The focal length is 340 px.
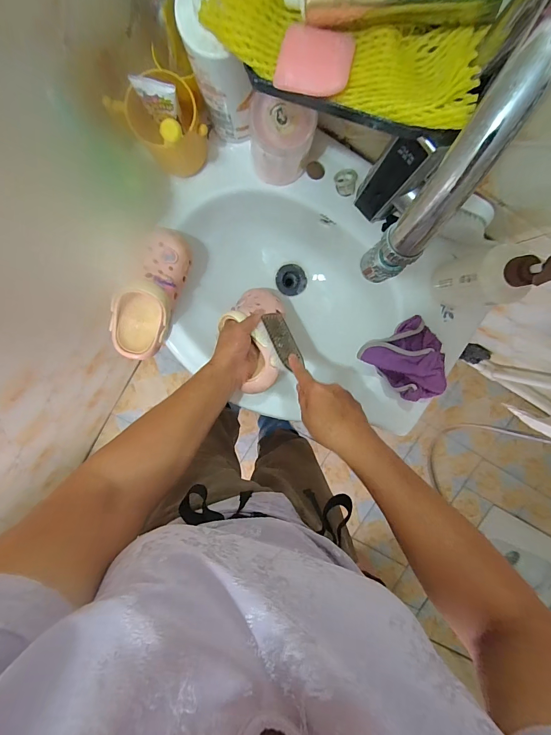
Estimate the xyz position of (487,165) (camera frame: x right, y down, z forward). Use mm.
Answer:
(94, -89, 151)

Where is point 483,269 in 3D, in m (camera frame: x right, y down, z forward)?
(0.260, -0.121, 0.423)

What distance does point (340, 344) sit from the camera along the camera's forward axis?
0.63 meters

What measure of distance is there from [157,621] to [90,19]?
526 mm

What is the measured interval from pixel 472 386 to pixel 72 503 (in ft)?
4.95

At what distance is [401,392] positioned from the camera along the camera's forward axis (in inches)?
21.88

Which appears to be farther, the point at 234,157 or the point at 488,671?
the point at 234,157

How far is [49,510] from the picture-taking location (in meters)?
0.27

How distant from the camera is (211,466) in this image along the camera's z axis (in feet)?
2.02

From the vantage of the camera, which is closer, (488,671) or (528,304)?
(488,671)

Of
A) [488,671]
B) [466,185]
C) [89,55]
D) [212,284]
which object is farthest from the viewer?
[212,284]

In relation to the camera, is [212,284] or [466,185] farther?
[212,284]

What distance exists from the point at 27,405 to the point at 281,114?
654mm

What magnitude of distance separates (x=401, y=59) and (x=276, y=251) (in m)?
0.37

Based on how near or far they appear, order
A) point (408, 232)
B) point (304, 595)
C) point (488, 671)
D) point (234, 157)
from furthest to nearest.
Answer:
point (234, 157) → point (488, 671) → point (304, 595) → point (408, 232)

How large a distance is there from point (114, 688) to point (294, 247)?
2.030ft

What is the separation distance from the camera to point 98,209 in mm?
446

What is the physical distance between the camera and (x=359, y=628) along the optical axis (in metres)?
0.21

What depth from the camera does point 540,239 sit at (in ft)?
1.54

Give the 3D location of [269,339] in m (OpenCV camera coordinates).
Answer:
(-0.009, -0.044, 0.531)

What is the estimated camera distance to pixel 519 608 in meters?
0.29

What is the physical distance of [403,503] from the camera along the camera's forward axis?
0.35 meters

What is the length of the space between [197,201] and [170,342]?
0.22 m
